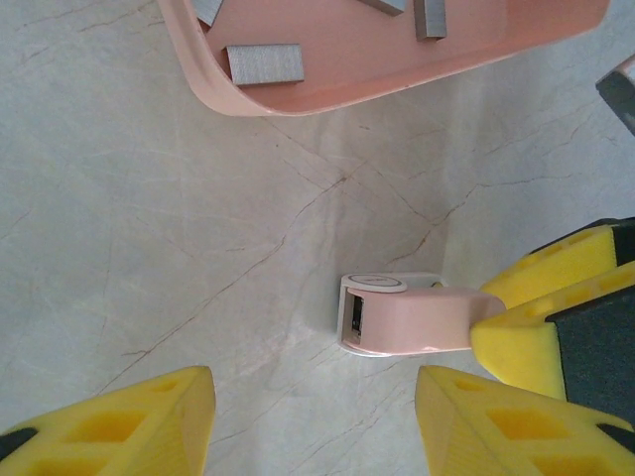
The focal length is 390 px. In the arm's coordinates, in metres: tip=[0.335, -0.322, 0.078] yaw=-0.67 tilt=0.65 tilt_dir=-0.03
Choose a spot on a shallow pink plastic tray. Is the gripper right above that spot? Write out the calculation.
Shallow pink plastic tray: pixel (337, 59)
Going straight down, the gripper lands at: (232, 325)
Offset right in the picture ≈ 0.042 m
Offset up in the picture ≈ 0.098 m
Picture right, in the arm's axes = (cos(yaw), sin(yaw)) = (cos(-0.67), sin(-0.67)) = (0.784, -0.621)
Picture up, in the arm's axes = (-sin(yaw), cos(yaw)) = (0.621, 0.784)
Move = offset right × picture right + offset up × picture up = 0.042 × (0.784, -0.621) + 0.098 × (0.621, 0.784) = (0.094, 0.051) m
Goal = tip + move = (0.335, -0.322) + (0.094, 0.051) = (0.429, -0.271) m
Distance to move = √(0.094² + 0.051²) = 0.107 m
Lined up (within 0.02 m)? 0.107 ≥ 0.02, so no
